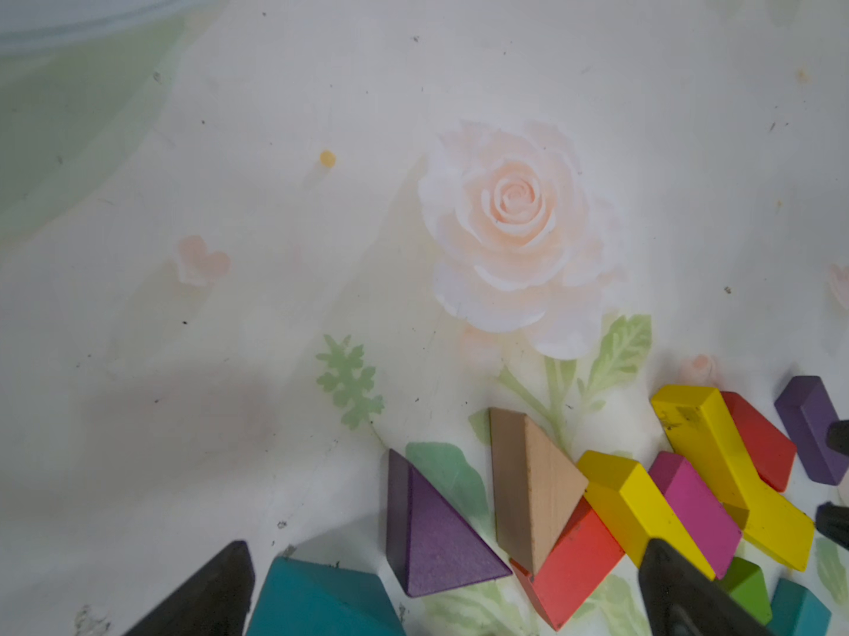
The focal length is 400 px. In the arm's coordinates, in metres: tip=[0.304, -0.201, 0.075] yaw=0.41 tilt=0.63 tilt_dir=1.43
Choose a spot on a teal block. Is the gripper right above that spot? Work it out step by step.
Teal block: at (326, 623)
Where the gripper would land: (407, 508)
Error right in the picture: about -0.026 m
Error up in the picture: about -0.034 m
Picture right, in the arm's axes = (cos(yaw), sin(yaw)) = (cos(0.41), sin(0.41)) = (0.917, 0.399)
Picture up, in the arm's axes = (-sin(yaw), cos(yaw)) = (-0.399, 0.917)
Move = error right * picture right + error up * picture up = -0.026 * (0.917, 0.399) + (-0.034) * (-0.399, 0.917) = (-0.010, -0.042) m
Target = tip + move = (0.304, -0.201) + (-0.010, -0.042) = (0.294, -0.243) m
Length of the move = sqrt((-0.010)^2 + (-0.042)^2) = 0.043 m
Lined up (within 0.02 m)? 0.043 >= 0.02, so no
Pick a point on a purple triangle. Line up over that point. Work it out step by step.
Purple triangle: at (436, 545)
Where the gripper would land: (407, 508)
Error right in the picture: about 0.010 m
Error up in the picture: about -0.013 m
Picture right, in the arm's axes = (cos(yaw), sin(yaw)) = (cos(0.41), sin(0.41)) = (0.917, 0.399)
Picture up, in the arm's axes = (-sin(yaw), cos(yaw)) = (-0.399, 0.917)
Move = error right * picture right + error up * picture up = 0.010 * (0.917, 0.399) + (-0.013) * (-0.399, 0.917) = (0.014, -0.008) m
Target = tip + move = (0.304, -0.201) + (0.014, -0.008) = (0.318, -0.209) m
Length of the move = sqrt(0.014^2 + (-0.008)^2) = 0.016 m
Lined up before the move (within 0.02 m)? 0.016 < 0.02, so yes
